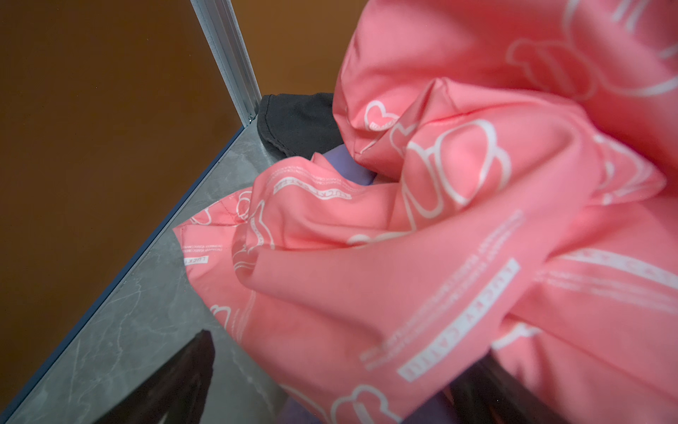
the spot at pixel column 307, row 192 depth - 110 mm
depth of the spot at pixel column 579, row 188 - 61 mm
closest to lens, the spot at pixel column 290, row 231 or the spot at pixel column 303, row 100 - the spot at pixel column 290, row 231
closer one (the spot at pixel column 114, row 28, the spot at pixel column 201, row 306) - the spot at pixel column 201, row 306
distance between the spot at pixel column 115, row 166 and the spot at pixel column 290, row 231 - 289 mm
